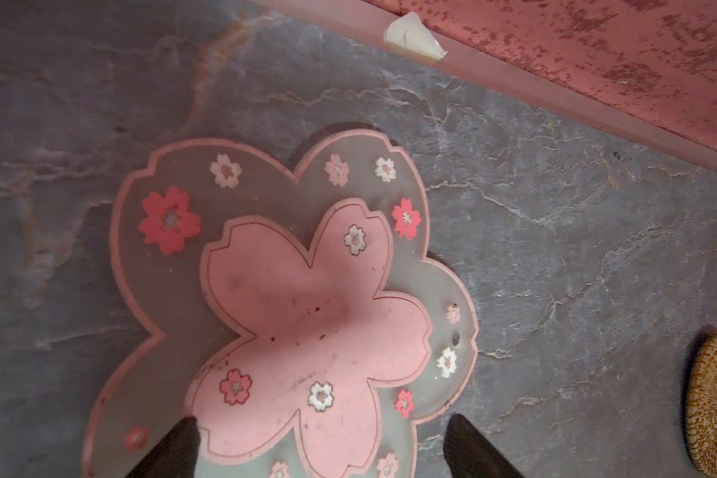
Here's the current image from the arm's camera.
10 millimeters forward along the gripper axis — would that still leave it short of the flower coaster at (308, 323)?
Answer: yep
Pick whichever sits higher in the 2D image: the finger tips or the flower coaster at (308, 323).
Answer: the flower coaster at (308, 323)
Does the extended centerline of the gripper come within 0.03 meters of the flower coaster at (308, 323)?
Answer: yep
